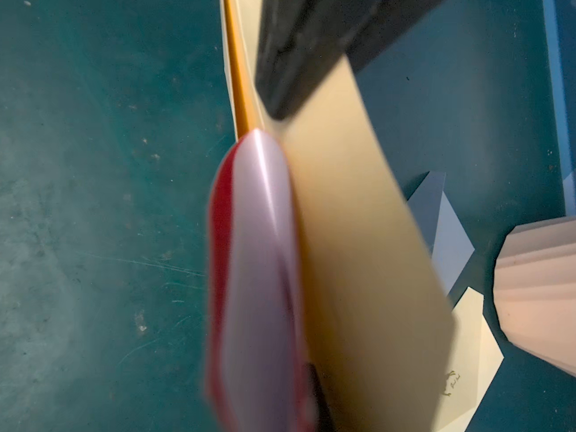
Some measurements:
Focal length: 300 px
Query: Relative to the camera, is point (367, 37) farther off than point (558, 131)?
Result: No
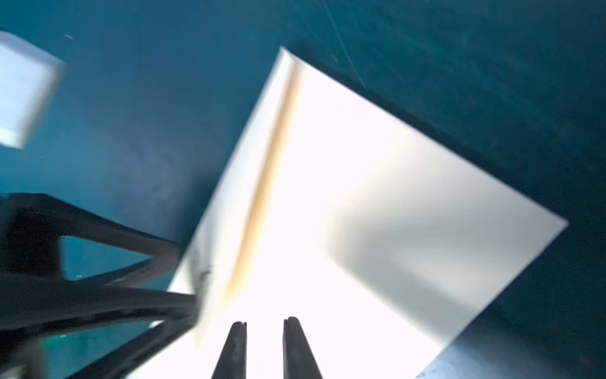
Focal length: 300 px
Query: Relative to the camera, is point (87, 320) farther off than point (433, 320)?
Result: No
